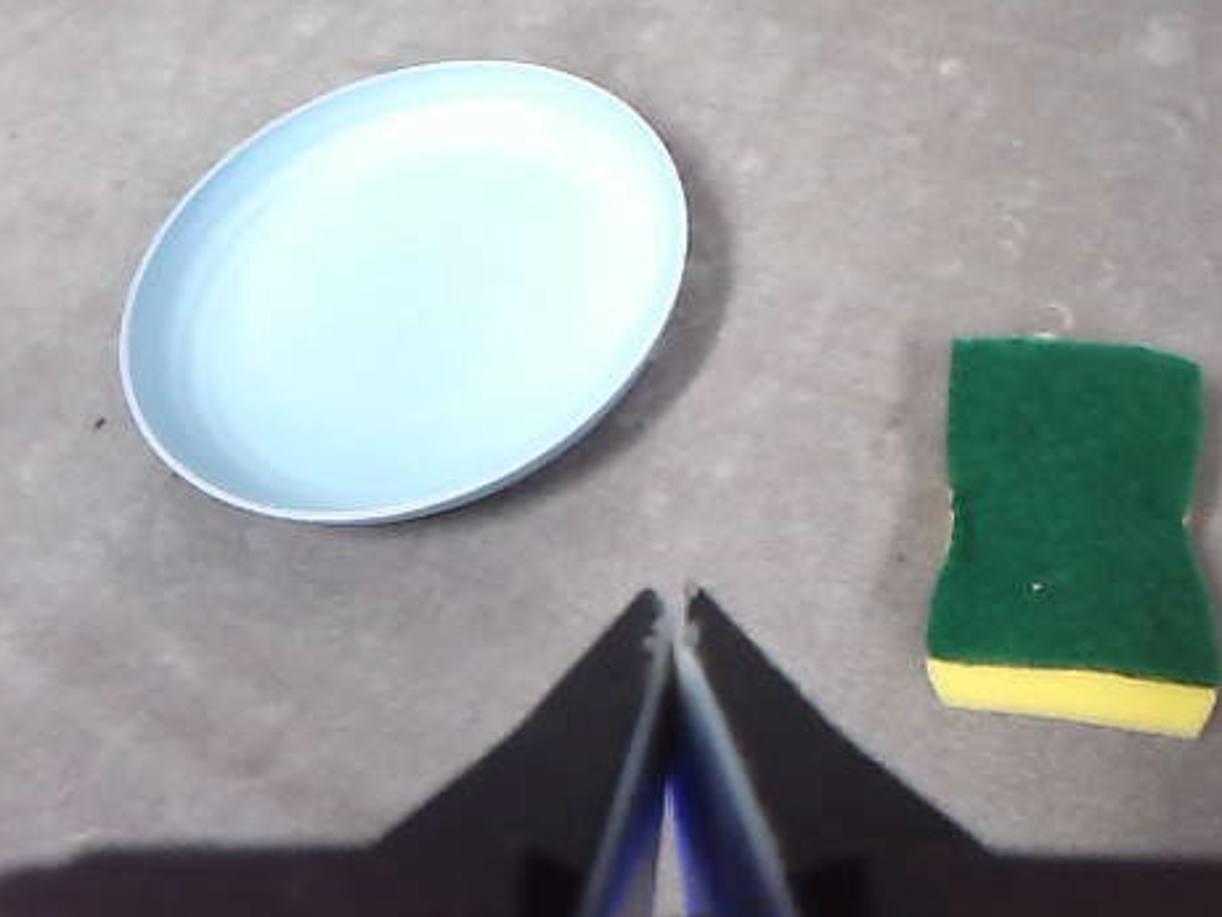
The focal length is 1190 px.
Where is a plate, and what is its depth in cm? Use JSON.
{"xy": [409, 287], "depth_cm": 43.2}
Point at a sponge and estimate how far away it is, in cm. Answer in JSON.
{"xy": [1072, 531], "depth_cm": 31.0}
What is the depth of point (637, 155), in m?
0.429
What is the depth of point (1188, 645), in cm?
28.9
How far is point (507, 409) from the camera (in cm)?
39.4
